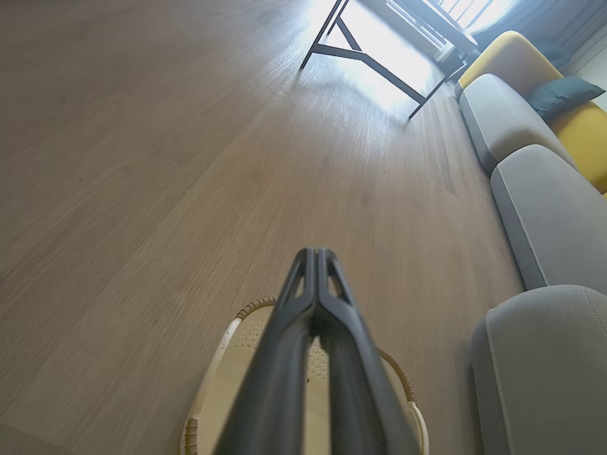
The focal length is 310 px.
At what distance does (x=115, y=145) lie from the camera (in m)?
0.65

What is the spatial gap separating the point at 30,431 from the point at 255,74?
107.5 centimetres

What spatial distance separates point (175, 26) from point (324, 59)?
2.425 ft

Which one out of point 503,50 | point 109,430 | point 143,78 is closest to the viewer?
point 109,430

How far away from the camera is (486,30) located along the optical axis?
2.74 meters

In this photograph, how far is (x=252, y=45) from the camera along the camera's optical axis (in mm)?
1197

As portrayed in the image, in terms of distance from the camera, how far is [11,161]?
53.2 cm

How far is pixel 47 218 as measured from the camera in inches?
20.07

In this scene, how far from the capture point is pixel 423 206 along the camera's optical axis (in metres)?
1.13

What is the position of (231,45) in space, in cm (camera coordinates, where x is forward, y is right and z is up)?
(111.6, -26.5, 66.5)

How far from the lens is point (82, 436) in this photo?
15.06 inches

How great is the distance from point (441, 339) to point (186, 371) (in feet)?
2.00

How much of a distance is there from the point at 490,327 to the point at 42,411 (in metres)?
0.81

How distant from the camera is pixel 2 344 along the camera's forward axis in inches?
15.74

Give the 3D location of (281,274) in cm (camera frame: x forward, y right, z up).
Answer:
(65.5, -4.7, -9.8)

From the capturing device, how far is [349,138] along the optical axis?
1153 millimetres

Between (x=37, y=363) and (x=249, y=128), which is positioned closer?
(x=37, y=363)

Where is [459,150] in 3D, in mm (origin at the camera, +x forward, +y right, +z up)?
(1743, 918, 459)

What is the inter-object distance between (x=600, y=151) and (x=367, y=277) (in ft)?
6.07

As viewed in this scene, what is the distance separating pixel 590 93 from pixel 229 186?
2.53 metres

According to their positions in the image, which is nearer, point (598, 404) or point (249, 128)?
point (598, 404)

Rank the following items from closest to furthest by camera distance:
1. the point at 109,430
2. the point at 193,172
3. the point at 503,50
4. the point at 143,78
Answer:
the point at 109,430 < the point at 193,172 < the point at 143,78 < the point at 503,50

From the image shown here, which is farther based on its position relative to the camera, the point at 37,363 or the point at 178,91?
the point at 178,91
